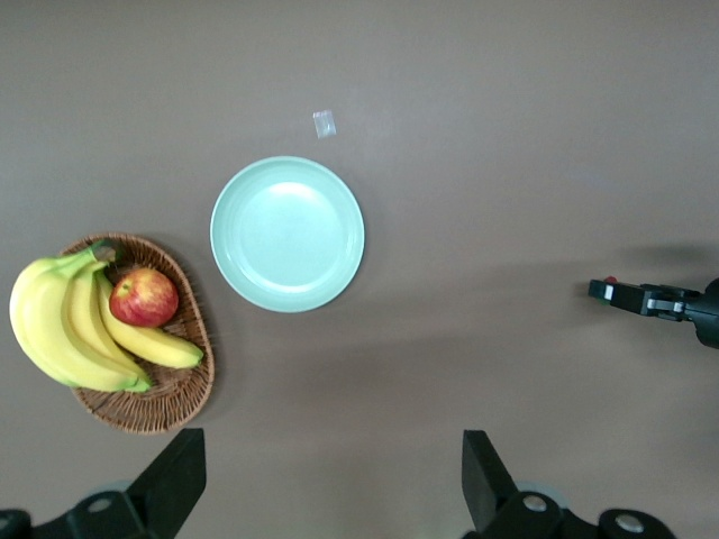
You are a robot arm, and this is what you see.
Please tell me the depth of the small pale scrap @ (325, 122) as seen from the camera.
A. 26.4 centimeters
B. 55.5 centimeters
B
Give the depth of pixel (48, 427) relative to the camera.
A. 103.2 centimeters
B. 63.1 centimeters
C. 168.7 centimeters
B
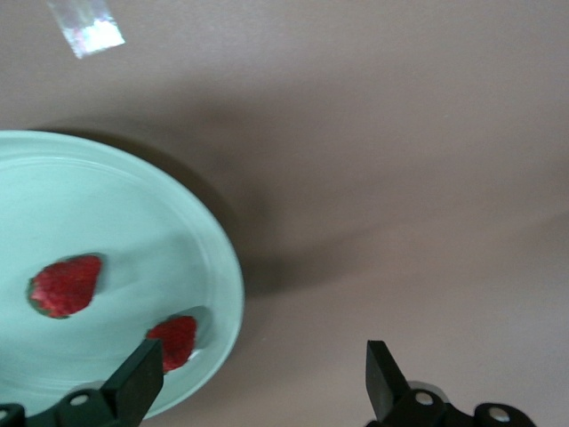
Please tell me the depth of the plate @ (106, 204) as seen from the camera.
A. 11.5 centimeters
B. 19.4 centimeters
B
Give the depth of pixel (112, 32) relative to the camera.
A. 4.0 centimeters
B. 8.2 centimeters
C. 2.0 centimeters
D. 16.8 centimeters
D
